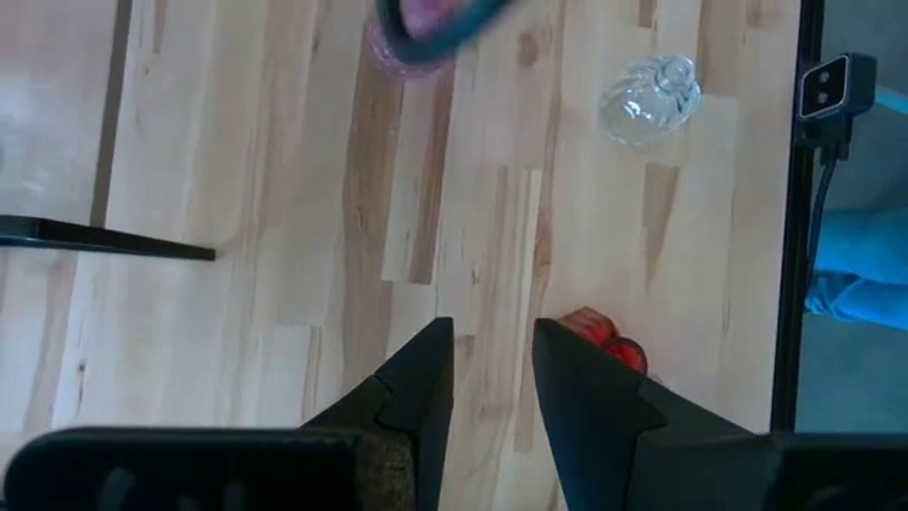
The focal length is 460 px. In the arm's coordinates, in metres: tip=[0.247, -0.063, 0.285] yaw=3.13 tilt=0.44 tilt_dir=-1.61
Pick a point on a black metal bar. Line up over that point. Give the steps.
Black metal bar: at (33, 233)
Where the gripper would land: (465, 313)
Gap right in the image ≈ -0.218 m
Gap up in the image ≈ 0.042 m
Image right, in the arm's axes = (cos(yaw), sin(yaw)) = (cos(3.13), sin(3.13)) = (-1.000, 0.012)
Image up, in the arm's axes = (-sin(yaw), cos(yaw)) = (-0.012, -1.000)
Move = gap right × image right + gap up × image up = -0.218 × (-1.000, 0.012) + 0.042 × (-0.012, -1.000) = (0.217, -0.045) m
Target = tip + move = (0.247, -0.063) + (0.217, -0.045) = (0.464, -0.108) m
Length of the move = √(0.217² + (-0.045)²) = 0.222 m
Lined up already (within 0.02 m)? 0.222 ≥ 0.02, so no
